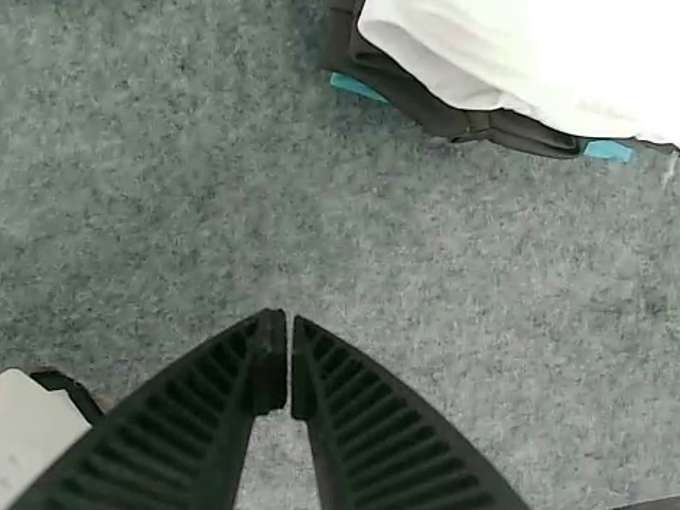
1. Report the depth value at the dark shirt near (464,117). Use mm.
The camera is 218mm from the dark shirt near (464,117).
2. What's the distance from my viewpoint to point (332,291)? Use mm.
It's 257mm away.
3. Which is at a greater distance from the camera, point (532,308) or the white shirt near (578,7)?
Point (532,308).
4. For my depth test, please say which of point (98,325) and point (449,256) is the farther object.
Point (449,256) is further away.
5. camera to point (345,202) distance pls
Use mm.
Somewhere near 251mm.
